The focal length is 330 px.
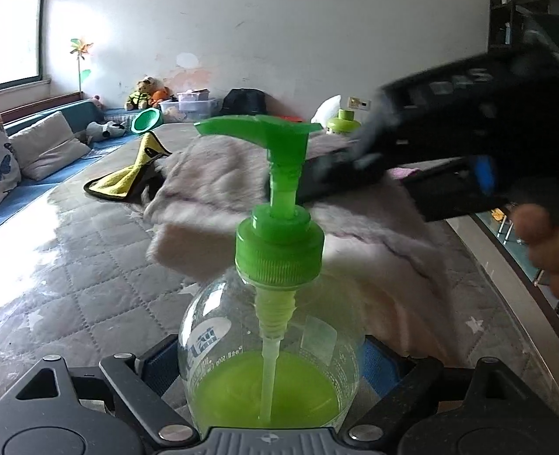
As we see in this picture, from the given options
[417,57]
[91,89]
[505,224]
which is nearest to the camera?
[505,224]

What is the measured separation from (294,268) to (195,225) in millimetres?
72

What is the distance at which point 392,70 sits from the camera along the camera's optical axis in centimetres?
229.2

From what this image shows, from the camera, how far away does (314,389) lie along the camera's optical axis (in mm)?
102

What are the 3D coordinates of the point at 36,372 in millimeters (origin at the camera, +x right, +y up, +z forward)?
(-71, -40, 69)

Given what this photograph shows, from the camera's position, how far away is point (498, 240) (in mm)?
1795

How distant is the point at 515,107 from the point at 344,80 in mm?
2592

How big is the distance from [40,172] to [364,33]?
2483 millimetres

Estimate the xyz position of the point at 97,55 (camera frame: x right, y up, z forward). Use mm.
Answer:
(-1638, 1632, 2354)

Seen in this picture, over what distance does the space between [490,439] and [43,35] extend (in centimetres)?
383.3

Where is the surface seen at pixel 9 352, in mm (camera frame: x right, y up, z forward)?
(-219, -94, 180)

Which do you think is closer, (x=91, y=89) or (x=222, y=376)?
(x=222, y=376)

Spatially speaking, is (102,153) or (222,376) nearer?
(222,376)

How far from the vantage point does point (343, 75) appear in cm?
237.2

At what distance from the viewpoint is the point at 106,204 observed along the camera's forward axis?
0.435 m

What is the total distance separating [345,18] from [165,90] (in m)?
1.608

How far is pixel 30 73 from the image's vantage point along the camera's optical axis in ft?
7.473

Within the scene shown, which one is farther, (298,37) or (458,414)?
(298,37)

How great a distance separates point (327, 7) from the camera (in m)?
2.116

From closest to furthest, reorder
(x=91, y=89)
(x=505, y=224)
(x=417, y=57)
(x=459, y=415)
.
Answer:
(x=459, y=415), (x=505, y=224), (x=417, y=57), (x=91, y=89)

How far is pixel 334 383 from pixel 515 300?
169.1cm

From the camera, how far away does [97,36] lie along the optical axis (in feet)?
7.432

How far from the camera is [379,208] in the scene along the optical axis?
14.1 cm
